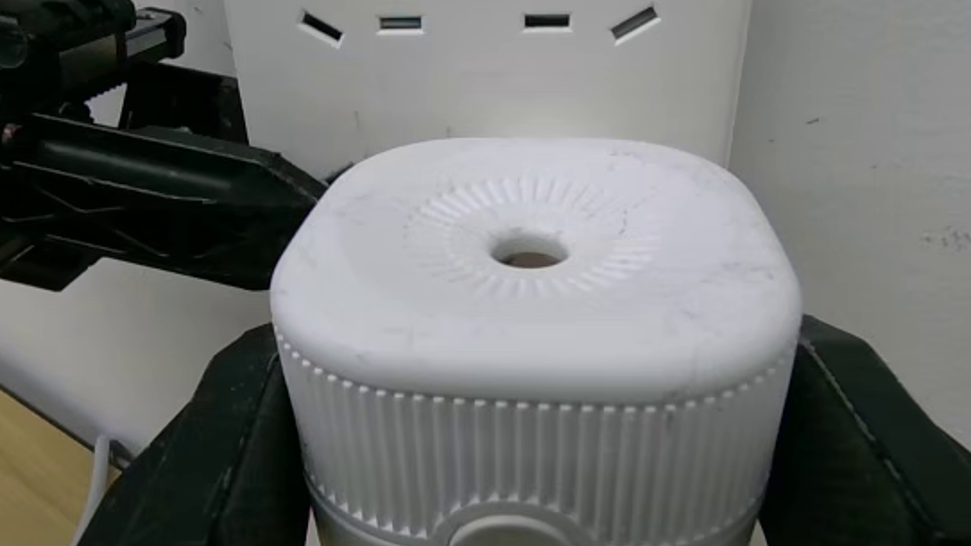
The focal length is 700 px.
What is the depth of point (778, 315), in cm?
6.6
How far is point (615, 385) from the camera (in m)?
0.06
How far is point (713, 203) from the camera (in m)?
0.09
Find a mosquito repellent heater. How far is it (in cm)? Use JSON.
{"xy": [531, 362], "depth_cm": 6.2}
